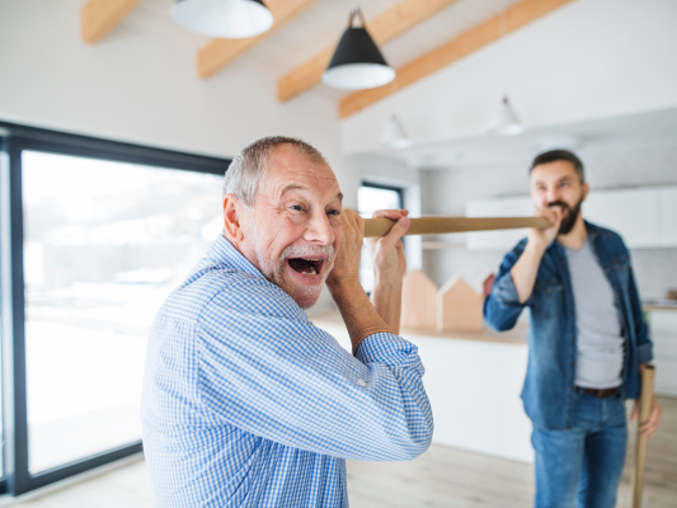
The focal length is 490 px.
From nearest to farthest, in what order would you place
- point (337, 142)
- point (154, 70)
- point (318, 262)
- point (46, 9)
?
point (318, 262)
point (46, 9)
point (154, 70)
point (337, 142)

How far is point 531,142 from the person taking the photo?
4.59m

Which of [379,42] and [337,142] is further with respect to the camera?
[337,142]

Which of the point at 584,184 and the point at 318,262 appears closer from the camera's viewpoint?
the point at 318,262

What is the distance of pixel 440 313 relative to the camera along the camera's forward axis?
3.29 metres

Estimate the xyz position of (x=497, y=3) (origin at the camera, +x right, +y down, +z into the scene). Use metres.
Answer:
(1.20, -1.89, 3.69)

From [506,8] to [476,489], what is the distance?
11.2 feet

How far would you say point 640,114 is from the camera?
11.4 feet

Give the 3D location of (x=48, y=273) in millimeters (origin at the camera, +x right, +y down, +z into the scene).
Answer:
(-1678, 114, 2887)

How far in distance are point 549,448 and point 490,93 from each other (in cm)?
313

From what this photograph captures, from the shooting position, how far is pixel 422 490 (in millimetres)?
2755

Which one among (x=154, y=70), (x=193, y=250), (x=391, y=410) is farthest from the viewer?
(x=193, y=250)

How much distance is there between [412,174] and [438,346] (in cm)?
326

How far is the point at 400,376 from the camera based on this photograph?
72 cm

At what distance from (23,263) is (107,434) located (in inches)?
50.4

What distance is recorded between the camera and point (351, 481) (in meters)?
2.91

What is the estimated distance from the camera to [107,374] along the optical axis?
326cm

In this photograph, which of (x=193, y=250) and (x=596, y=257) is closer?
(x=596, y=257)

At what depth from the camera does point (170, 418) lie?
70 centimetres

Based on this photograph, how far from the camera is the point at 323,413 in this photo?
640 mm

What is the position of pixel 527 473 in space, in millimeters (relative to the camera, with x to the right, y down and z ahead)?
(1125, 1302, 2902)

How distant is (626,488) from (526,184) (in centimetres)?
366

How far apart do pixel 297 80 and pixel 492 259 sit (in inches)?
129
